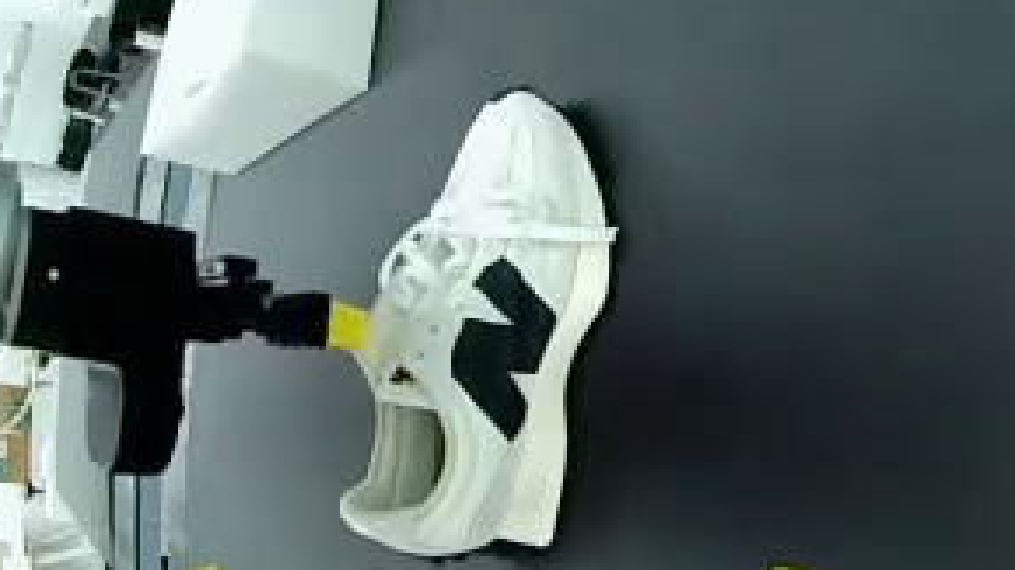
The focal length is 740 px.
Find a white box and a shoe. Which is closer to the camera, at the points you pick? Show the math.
White box: at (267, 47), depth ≈ 62.1 cm
Shoe: at (495, 285), depth ≈ 41.3 cm
Compare the depths: 41.3 < 62.1
Closer to the camera: shoe
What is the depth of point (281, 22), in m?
0.632
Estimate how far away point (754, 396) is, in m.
0.352
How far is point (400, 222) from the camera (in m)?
0.622
